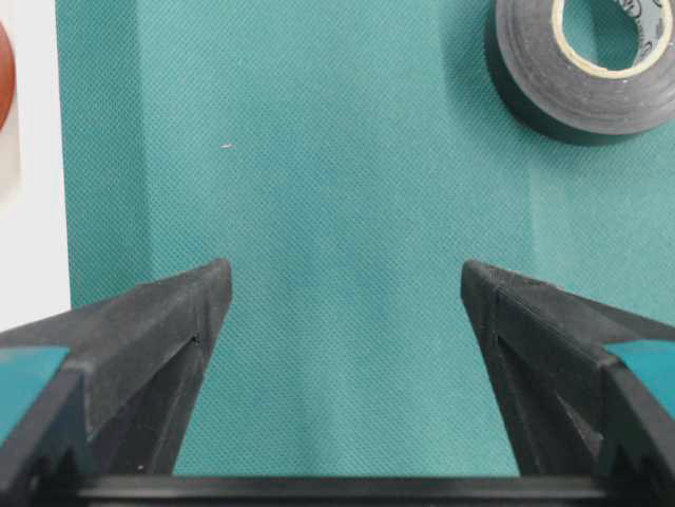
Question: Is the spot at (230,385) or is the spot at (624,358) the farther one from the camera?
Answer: The spot at (230,385).

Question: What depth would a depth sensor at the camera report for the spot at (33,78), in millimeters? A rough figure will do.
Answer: Around 176mm.

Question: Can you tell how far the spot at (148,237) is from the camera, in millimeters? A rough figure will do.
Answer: Around 215mm.

